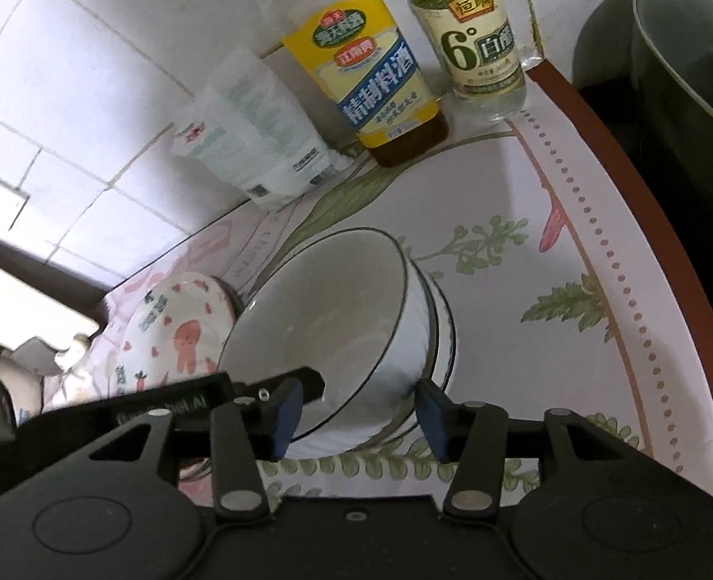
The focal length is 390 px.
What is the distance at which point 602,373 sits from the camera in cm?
21.0

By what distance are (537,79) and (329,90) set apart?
0.20 metres

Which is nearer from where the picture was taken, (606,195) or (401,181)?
(606,195)

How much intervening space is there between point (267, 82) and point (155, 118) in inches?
4.66

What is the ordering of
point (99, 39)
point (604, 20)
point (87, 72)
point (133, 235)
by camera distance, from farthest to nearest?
point (133, 235) → point (604, 20) → point (87, 72) → point (99, 39)

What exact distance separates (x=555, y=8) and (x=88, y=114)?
0.45m

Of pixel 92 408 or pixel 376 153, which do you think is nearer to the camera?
pixel 92 408

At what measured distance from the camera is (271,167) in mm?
331

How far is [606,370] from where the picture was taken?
0.21 m

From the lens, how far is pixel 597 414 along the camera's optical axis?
0.20 meters

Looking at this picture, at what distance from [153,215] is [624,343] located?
485 mm

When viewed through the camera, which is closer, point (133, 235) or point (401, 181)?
point (401, 181)

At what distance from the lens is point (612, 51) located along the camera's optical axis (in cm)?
29.0

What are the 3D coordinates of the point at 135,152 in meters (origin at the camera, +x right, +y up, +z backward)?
(-0.222, 0.140, -0.328)

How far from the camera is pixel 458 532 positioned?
0.159 ft

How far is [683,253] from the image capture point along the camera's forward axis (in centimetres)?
19.8

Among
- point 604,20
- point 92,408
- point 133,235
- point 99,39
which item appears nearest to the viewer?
point 92,408

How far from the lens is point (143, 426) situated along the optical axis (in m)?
0.08

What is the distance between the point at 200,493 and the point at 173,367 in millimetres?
131

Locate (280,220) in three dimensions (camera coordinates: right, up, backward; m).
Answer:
(-0.077, 0.070, -0.383)

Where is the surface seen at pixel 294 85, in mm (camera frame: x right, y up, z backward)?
(-54, 179, -303)

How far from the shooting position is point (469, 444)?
0.246 ft

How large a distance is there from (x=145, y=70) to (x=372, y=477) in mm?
375
